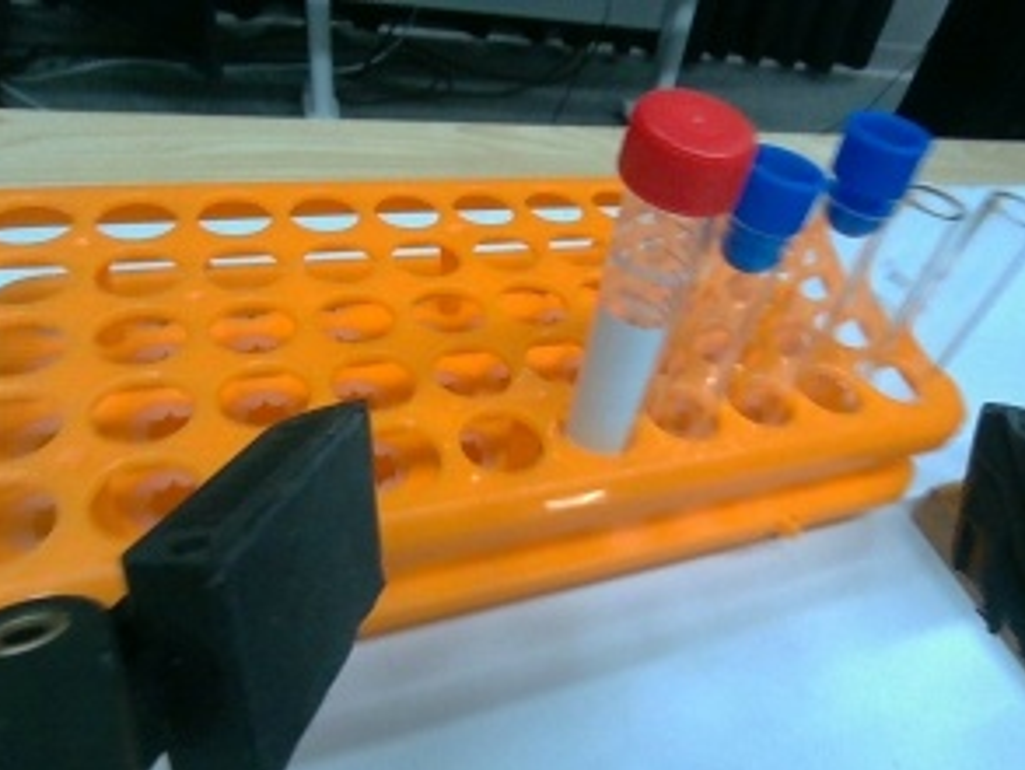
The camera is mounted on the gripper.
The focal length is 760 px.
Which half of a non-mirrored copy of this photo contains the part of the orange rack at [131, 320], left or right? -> Left.
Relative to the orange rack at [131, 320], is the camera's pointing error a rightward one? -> Yes.
